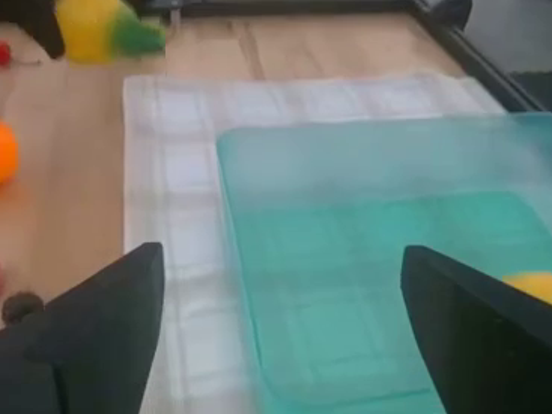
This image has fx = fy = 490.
How far does the arm still need to advance before the fingertips are even with the yellow lemon at column 546, row 286? -> 15.0 centimeters
Please state the horizontal and vertical adjustment that aligns the gripper's axis with the yellow lemon at column 546, row 286. -> 17.1 centimeters right, then 9.5 centimeters down
